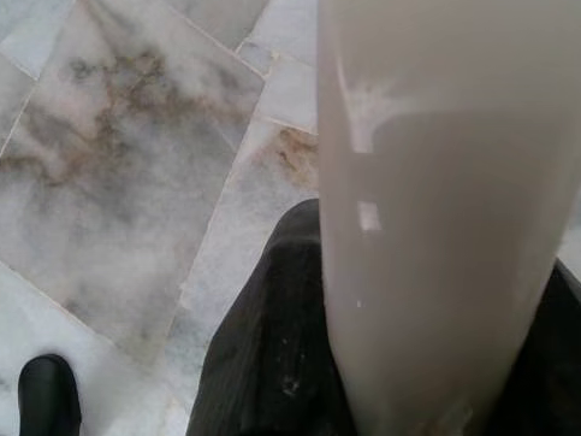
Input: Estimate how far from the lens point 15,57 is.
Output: 715 mm
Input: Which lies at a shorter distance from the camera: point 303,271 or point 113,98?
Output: point 303,271
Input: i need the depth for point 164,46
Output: 710 mm
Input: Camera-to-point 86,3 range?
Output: 718 mm
